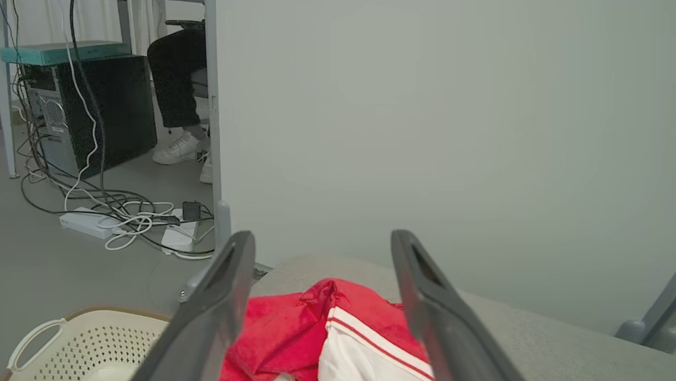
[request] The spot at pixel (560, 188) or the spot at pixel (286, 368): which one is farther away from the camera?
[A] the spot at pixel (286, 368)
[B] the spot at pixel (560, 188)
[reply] B
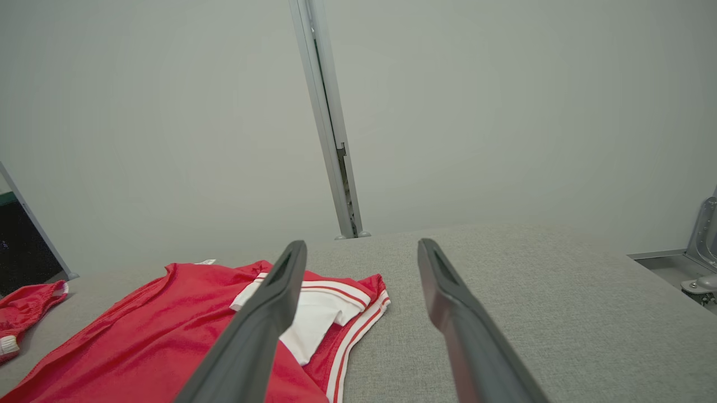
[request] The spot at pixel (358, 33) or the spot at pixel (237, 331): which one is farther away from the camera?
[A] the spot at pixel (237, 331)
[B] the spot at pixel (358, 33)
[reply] B
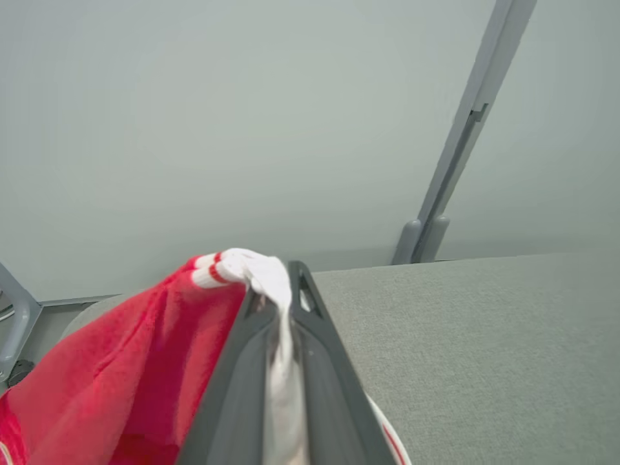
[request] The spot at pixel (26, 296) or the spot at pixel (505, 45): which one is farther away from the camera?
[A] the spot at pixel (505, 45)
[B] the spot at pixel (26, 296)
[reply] B
